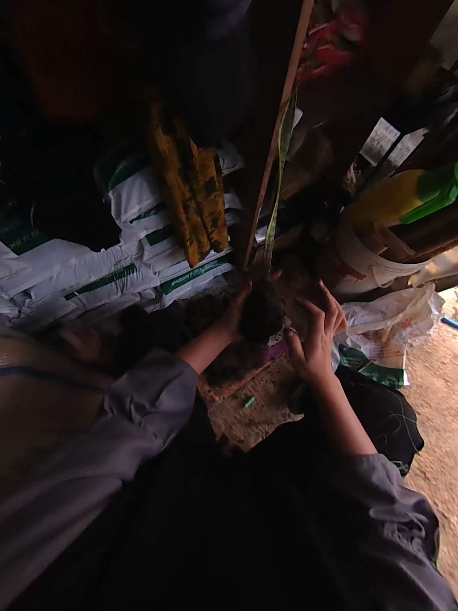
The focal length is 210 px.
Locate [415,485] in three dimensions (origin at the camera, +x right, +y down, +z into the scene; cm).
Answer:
(69.0, 66.6, 78.0)

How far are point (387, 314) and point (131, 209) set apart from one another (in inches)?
34.87

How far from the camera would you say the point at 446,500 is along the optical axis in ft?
2.529

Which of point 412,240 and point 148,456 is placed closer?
point 148,456

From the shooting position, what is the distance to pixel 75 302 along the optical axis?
0.606 metres

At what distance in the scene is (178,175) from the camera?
0.423 m

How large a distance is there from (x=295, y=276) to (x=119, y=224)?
0.691 metres

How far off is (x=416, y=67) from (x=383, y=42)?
0.300 ft

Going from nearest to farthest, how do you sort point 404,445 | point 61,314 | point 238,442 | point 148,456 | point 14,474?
point 148,456
point 404,445
point 14,474
point 61,314
point 238,442

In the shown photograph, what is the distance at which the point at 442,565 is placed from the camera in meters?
0.721

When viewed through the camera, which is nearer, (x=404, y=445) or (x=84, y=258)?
(x=404, y=445)

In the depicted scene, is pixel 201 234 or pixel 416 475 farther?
pixel 416 475

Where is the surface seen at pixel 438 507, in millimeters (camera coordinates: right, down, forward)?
(755, 727, 761)

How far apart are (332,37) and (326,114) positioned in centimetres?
14.2

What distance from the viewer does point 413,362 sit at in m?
0.908

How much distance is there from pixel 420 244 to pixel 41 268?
3.118 ft

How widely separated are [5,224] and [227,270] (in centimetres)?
65.4

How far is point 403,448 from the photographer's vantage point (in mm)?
342

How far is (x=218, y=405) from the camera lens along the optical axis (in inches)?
31.65

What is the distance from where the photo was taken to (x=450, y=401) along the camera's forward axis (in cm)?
86.8

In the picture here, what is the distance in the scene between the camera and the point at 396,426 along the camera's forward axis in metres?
0.340

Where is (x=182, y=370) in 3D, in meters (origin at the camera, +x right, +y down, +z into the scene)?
(-0.078, 0.108, 0.350)

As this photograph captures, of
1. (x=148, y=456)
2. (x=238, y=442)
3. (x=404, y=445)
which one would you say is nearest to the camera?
(x=148, y=456)
